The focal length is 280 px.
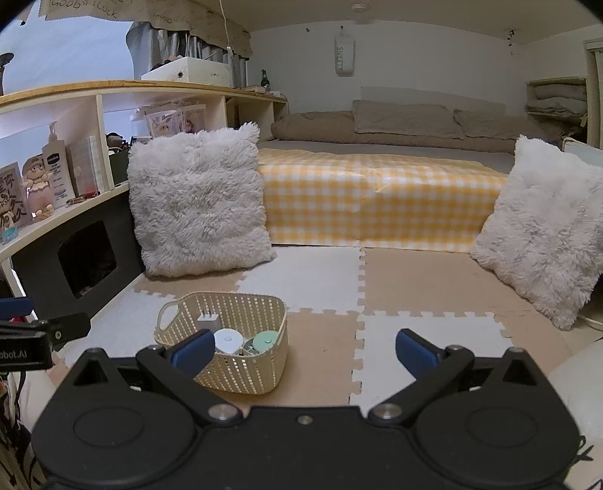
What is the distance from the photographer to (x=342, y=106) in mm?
1877

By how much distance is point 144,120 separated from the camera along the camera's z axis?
0.745 metres

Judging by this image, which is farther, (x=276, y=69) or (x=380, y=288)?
(x=276, y=69)

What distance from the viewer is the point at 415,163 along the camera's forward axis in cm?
76.4

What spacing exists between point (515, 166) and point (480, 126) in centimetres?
133.4

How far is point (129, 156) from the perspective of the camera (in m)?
0.602

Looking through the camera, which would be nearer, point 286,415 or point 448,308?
point 286,415

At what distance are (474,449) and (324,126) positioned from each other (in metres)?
1.873

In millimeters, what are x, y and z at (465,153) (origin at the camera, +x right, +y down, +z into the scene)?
(1004, -681, 1480)

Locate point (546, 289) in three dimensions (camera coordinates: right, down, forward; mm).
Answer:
(508, 60, 432)

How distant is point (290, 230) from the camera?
0.804 metres

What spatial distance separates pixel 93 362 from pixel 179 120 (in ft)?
3.633

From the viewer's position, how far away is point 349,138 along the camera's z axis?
5.369 ft

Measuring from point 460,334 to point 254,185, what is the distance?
572 mm

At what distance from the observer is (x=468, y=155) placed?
1.463m

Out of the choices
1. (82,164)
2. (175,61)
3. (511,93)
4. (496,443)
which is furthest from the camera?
(511,93)

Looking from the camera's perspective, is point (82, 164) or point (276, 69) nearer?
point (82, 164)

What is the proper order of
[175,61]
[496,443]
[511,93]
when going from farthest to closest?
[511,93] → [175,61] → [496,443]

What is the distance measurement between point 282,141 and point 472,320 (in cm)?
160.6

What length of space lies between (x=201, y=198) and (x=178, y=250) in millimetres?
141

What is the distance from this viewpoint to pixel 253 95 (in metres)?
1.327

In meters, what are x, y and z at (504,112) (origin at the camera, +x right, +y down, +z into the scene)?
(1.599, -1.205, 1.608)

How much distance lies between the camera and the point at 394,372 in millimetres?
397
